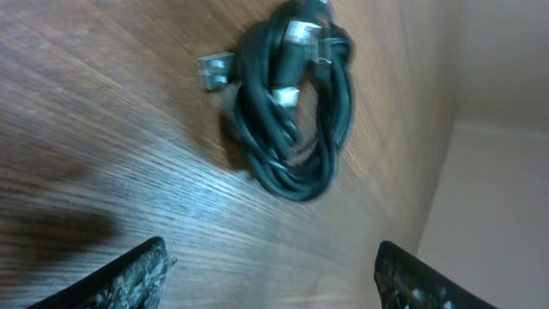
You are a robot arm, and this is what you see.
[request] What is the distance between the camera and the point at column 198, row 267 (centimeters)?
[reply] 13.1 centimetres
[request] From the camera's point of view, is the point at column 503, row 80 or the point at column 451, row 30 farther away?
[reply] the point at column 503, row 80
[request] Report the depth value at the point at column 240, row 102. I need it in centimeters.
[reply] 9.9 centimetres
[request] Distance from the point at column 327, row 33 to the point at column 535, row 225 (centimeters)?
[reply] 82.2 centimetres
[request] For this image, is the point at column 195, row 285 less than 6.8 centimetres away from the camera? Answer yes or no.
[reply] no
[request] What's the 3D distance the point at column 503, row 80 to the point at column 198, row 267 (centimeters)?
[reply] 74.8 centimetres
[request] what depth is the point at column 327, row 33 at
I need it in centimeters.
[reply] 11.9 centimetres
